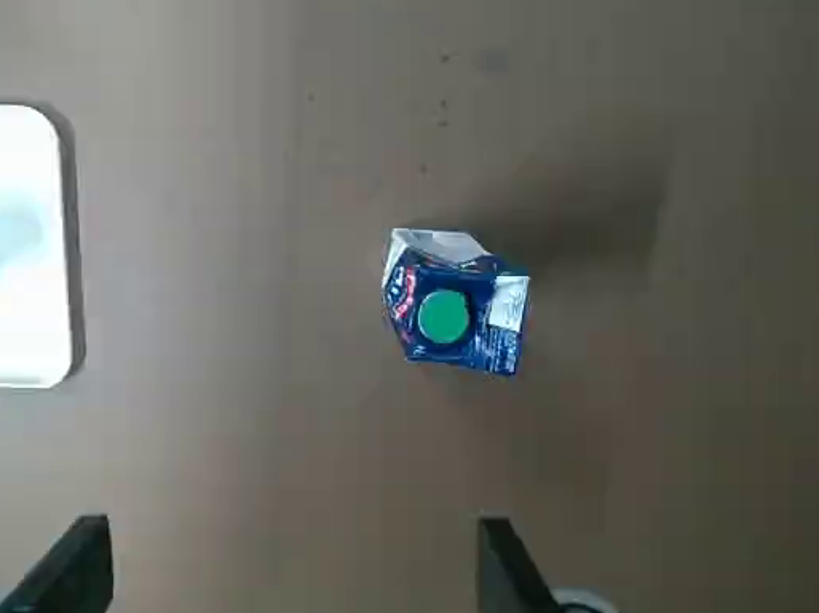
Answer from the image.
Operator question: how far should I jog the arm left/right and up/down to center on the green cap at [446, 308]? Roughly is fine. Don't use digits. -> right by eight centimetres and up by three centimetres
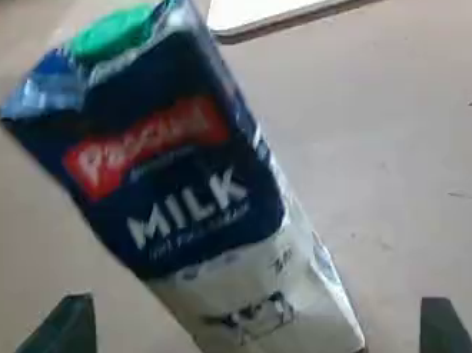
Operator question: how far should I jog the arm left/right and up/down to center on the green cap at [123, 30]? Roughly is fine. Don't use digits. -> left by five centimetres and up by eight centimetres
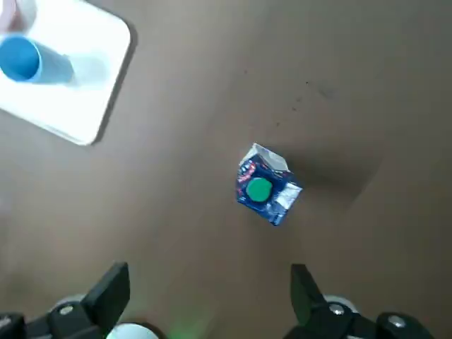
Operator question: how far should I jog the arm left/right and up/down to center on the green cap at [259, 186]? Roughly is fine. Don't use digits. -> right by five centimetres and up by zero centimetres
